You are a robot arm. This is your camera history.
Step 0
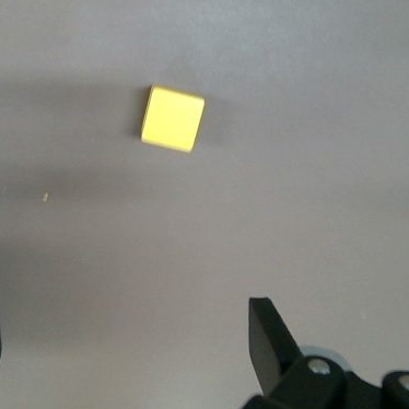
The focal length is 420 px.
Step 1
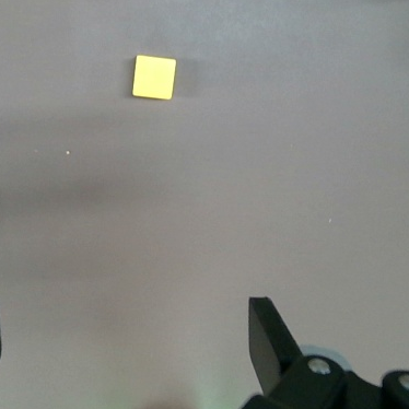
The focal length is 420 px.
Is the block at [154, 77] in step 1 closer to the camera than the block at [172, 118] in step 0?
No
